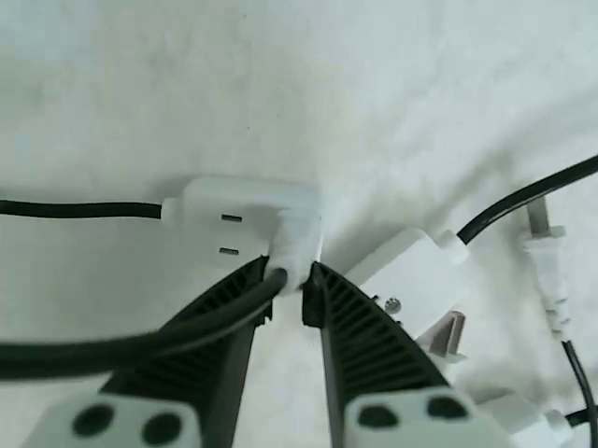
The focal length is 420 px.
1. Is the small white plug at [297, 245] more than 6 centimeters from where the picture was taken?
Yes.
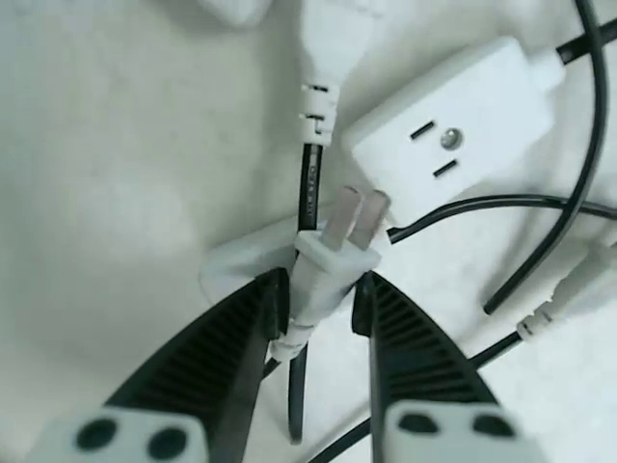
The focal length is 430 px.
2. Is the white two-prong plug at [333, 260] more than 5.2 centimeters from where the picture was taken?
Yes.
